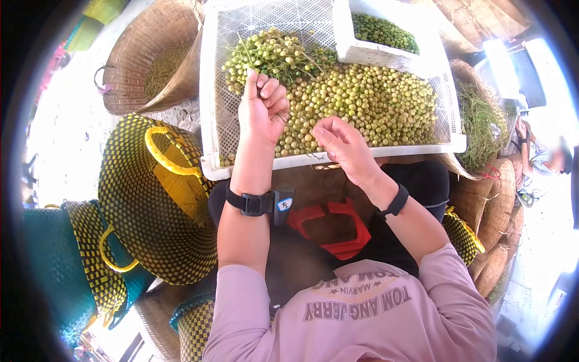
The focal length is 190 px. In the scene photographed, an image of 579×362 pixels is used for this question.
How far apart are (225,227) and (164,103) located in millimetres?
586

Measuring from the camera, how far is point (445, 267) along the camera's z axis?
0.713 ft

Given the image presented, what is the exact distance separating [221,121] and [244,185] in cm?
25.9

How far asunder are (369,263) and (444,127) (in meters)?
0.532

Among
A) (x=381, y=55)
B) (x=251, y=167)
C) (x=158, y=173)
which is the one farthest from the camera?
(x=158, y=173)

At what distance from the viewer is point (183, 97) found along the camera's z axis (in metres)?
0.581

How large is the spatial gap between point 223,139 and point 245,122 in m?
0.215

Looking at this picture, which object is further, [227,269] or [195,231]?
[195,231]

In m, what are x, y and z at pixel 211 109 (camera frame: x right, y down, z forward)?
(-0.235, -0.200, 0.399)

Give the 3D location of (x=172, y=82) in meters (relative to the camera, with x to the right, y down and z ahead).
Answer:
(-0.417, -0.332, 0.401)

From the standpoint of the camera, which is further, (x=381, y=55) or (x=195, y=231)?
(x=195, y=231)

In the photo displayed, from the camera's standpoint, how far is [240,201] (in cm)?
28.0

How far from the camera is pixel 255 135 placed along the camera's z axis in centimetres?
25.6

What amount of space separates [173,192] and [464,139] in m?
1.366

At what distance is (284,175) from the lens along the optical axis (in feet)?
2.988

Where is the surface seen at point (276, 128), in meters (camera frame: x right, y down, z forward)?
(-0.043, -0.093, 0.273)

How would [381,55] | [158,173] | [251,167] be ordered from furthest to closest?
[158,173] → [381,55] → [251,167]

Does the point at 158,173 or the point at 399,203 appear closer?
the point at 399,203

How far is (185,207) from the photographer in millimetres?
865

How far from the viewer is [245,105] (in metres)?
0.247

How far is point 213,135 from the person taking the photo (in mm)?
411

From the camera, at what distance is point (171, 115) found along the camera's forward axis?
82.6 centimetres

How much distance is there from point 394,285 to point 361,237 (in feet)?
1.402
